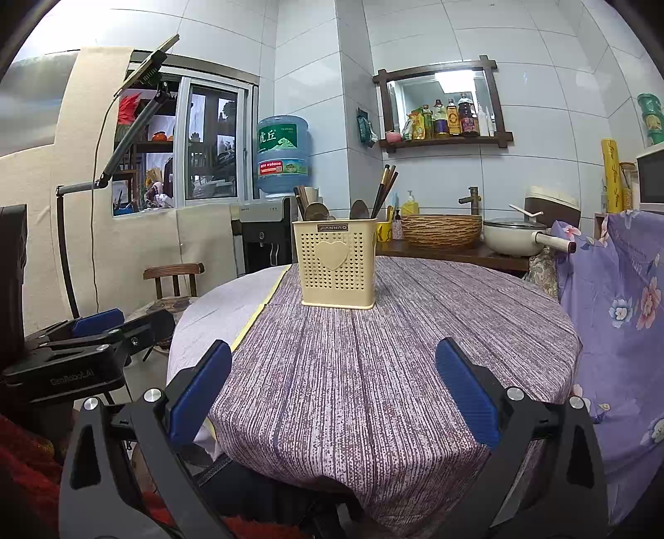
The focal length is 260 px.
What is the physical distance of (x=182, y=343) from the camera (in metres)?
0.32

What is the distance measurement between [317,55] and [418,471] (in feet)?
5.38

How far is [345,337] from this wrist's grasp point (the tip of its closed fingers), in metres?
0.22

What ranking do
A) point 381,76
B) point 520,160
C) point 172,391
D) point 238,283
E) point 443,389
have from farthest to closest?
1. point 381,76
2. point 520,160
3. point 238,283
4. point 443,389
5. point 172,391

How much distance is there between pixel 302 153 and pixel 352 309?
0.94 meters

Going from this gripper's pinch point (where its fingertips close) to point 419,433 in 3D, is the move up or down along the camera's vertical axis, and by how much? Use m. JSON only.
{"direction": "down", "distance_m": 0.096}

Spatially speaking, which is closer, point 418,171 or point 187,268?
point 187,268

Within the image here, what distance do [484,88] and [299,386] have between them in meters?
1.59

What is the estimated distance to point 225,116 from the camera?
3.801 ft

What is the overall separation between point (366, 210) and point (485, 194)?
104.8cm

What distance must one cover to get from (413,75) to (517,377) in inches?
62.94

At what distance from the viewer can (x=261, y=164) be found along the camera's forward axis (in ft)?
3.64

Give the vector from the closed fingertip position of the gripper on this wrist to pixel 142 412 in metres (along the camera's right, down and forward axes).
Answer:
(-0.061, 0.009, -0.075)

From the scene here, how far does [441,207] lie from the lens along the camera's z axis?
1.29 metres

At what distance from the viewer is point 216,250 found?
1.15 metres

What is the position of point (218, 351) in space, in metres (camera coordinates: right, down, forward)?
(-0.049, 0.036, 0.097)

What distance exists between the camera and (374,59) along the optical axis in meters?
1.26

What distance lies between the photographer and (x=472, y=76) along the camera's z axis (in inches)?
38.45

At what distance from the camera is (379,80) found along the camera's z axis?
1.26 m

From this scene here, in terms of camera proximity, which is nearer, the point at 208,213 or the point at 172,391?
the point at 172,391

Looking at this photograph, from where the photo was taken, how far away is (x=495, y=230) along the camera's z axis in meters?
0.80

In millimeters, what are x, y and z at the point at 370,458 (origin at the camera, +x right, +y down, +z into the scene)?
(27, 139, 147)

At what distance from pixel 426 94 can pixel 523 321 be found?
1.41 meters

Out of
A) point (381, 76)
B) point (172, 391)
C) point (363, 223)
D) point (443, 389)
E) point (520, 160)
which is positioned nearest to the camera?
point (172, 391)

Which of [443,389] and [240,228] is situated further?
[240,228]

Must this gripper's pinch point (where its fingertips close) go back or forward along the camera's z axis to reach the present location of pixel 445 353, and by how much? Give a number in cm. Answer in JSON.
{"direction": "back", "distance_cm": 2.4}

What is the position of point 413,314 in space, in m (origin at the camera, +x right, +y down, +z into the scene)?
(0.133, 0.077, 0.404)
